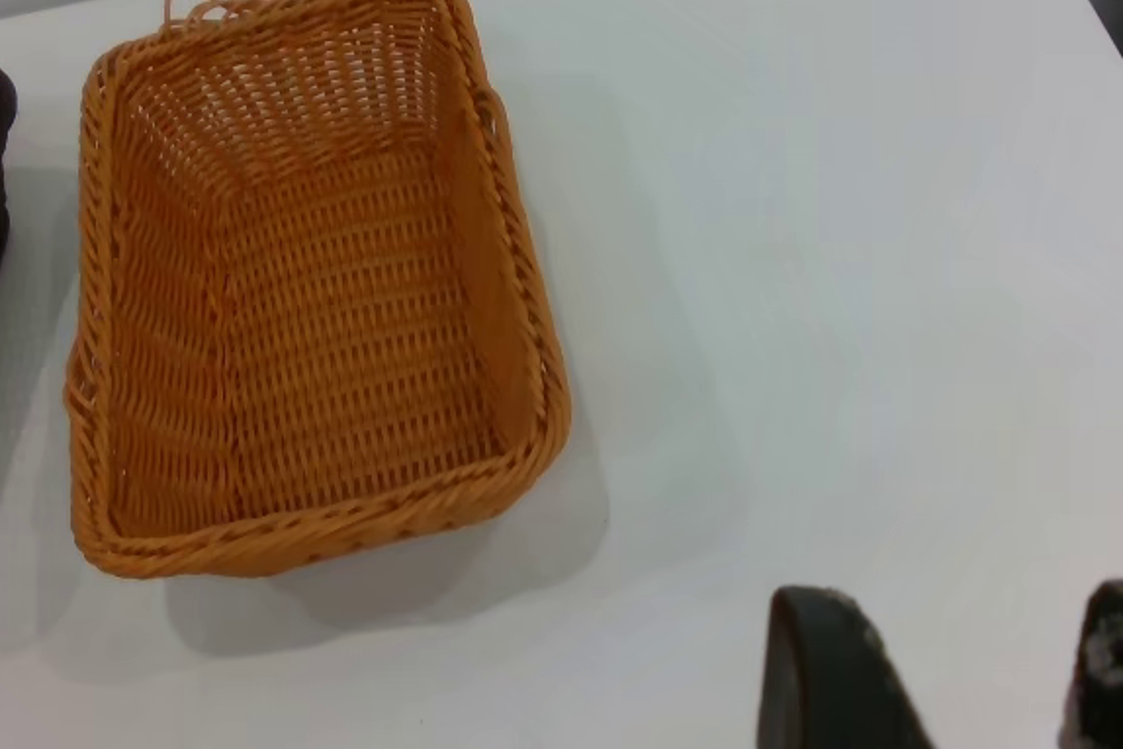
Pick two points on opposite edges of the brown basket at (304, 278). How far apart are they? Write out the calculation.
True size ≈ 19.7 cm
Opposite edges: (80, 288), (537, 261)
Apparent size = sqrt((537 - 80)^2 + (288 - 261)^2) = 458 px
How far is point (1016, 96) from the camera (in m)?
0.597
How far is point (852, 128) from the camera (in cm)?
60.3
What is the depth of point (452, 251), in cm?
59.4
